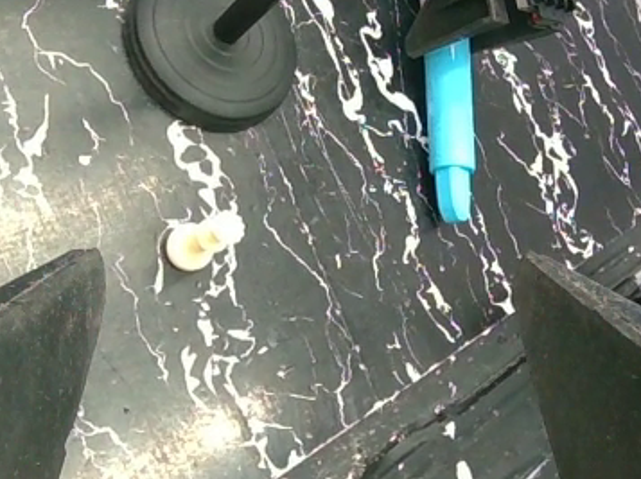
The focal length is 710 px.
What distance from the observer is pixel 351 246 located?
1.474ft

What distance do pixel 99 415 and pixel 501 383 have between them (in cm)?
28.2

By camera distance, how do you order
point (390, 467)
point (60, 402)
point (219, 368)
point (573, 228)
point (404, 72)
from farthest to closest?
point (573, 228) > point (404, 72) > point (390, 467) > point (219, 368) > point (60, 402)

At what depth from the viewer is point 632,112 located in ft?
2.211

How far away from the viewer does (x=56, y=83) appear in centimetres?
36.5

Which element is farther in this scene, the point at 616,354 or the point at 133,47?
the point at 133,47

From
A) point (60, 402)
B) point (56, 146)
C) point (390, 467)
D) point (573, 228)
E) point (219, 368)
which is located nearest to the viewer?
point (60, 402)

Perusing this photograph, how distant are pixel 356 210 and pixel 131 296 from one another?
0.160 metres

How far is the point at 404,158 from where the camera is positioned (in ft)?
1.616

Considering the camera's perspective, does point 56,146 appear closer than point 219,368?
Yes

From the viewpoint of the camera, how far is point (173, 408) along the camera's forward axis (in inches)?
14.37

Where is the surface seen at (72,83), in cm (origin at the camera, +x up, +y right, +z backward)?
(8.4, -13.3, -37.0)

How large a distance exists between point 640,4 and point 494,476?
1.757 feet

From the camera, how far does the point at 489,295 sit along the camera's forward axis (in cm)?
51.0

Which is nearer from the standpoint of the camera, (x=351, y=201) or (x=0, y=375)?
(x=0, y=375)

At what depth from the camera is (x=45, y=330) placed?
12.0 centimetres

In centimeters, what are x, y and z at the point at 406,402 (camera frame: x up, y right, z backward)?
(-10.2, 5.4, -45.2)

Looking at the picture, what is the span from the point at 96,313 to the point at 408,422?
334 millimetres

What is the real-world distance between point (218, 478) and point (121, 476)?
0.168ft

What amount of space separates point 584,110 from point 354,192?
0.288m

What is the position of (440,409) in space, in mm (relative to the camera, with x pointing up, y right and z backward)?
(-110, 78, -468)

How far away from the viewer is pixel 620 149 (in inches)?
25.45

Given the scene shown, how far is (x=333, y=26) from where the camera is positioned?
0.483 metres
